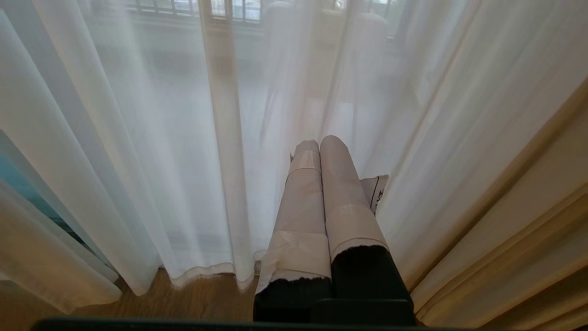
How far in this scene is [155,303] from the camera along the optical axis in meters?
0.96

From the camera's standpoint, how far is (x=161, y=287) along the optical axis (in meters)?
0.99

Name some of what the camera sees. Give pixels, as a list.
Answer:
- hanging curtains (183, 137)
